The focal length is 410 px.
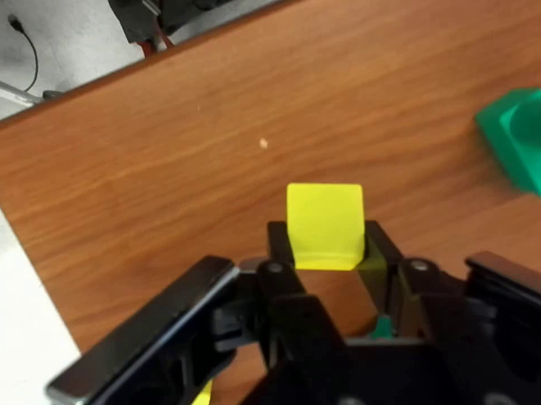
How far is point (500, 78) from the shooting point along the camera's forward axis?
28.3cm

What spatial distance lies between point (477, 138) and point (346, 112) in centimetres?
9.4

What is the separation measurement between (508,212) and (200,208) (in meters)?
0.224

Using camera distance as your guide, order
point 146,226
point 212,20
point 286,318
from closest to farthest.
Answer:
point 286,318
point 146,226
point 212,20

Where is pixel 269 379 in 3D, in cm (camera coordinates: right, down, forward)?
(0.0, 3.7, 8.6)

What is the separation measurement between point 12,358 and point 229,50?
1.253 metres

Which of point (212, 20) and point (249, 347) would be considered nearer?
point (249, 347)

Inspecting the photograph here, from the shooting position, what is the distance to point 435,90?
0.284 metres

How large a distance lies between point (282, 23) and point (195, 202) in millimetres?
134

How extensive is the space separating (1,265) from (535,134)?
1222mm

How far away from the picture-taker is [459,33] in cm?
27.5

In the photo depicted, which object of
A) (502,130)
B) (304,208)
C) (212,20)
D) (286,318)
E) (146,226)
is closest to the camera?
(286,318)

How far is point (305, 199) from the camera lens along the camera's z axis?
0.541 ft

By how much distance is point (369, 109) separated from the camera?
0.285m

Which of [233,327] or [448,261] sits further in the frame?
[448,261]

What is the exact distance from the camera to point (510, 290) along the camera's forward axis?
11.6 cm

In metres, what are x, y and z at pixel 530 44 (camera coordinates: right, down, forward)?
(0.172, -0.104, 0.278)

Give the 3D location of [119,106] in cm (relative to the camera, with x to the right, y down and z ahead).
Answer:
(-10.2, -6.5, 27.7)

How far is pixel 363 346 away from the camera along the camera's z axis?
0.094 metres

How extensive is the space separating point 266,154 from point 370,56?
0.095 metres

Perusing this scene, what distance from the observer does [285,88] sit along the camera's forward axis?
0.280 meters

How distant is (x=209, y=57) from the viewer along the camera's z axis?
273 millimetres
